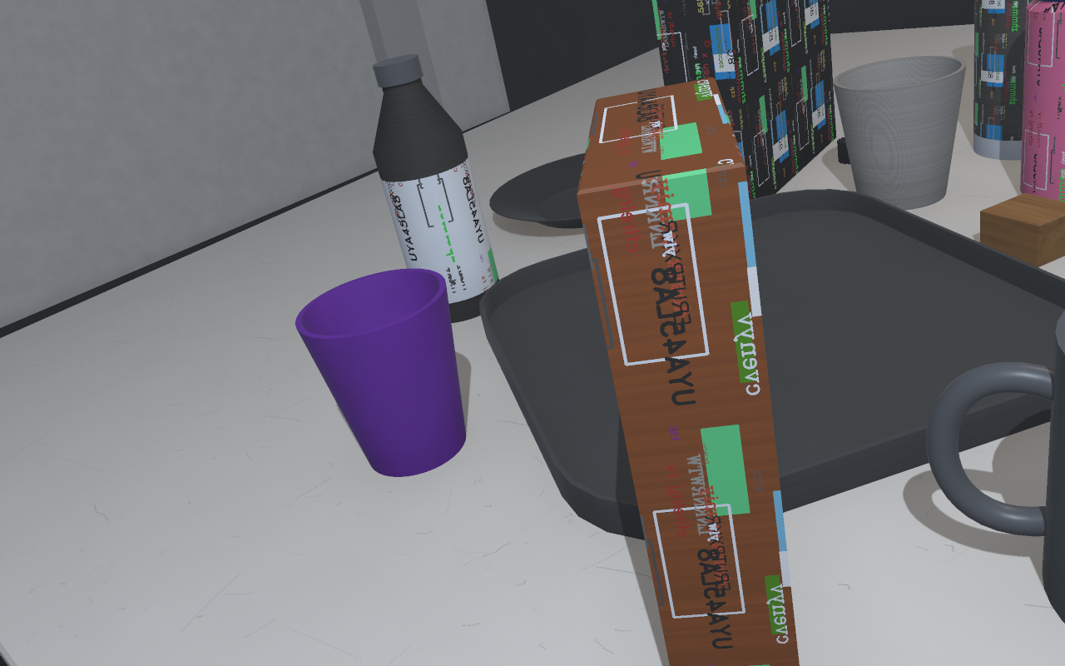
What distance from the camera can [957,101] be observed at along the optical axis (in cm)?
58.5

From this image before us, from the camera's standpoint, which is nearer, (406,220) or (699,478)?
(699,478)

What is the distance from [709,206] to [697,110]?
2.15 inches

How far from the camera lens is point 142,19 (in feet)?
9.774

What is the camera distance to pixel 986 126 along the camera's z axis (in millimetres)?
663

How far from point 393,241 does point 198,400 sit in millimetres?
266

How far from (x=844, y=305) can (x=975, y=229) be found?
131 mm

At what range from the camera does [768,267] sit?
57.4cm

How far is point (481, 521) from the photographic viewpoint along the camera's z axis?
405 millimetres

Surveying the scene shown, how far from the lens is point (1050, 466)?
0.284 metres

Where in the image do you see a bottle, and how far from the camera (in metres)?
[431, 187], 0.567 metres

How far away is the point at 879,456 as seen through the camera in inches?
14.46

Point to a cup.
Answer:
[901, 126]

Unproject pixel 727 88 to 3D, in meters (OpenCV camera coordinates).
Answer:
(0.139, -0.174, 0.627)

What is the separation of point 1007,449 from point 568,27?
1581 mm

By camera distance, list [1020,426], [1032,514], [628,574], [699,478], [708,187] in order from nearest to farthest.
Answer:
[708,187], [699,478], [1032,514], [628,574], [1020,426]

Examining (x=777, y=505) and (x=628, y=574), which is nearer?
(x=777, y=505)

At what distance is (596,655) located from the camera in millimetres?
320

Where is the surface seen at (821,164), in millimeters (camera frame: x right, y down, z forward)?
(242, -141, 738)
